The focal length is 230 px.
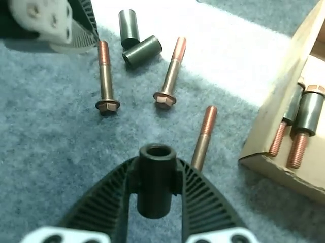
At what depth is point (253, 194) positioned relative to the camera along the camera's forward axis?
0.185 meters

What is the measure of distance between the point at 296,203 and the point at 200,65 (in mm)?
144

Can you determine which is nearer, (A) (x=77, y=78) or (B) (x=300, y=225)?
(B) (x=300, y=225)

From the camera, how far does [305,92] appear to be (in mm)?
196

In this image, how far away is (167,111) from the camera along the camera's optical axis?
20.3 centimetres

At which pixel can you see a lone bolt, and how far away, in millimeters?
(202, 134), 191 millimeters

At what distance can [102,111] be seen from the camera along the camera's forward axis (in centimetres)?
20.0

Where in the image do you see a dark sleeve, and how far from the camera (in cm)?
[155, 187], 11.5 cm

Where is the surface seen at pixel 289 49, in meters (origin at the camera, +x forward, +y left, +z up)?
(0.217, -0.115, 0.068)

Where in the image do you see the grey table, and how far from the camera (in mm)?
(61, 152), 190 mm

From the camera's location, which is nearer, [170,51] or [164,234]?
[164,234]

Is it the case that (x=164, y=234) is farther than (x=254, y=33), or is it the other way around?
(x=254, y=33)

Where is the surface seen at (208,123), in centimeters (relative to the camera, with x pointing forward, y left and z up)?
(19.4, -3.4, -0.2)

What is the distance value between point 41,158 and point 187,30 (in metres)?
0.178

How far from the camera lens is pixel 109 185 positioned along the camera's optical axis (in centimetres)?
10.0

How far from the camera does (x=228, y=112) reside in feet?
0.671

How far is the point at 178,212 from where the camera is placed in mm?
179

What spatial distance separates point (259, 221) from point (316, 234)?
4.6 centimetres

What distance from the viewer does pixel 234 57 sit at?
221mm

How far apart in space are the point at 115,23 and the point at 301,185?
8.34 inches
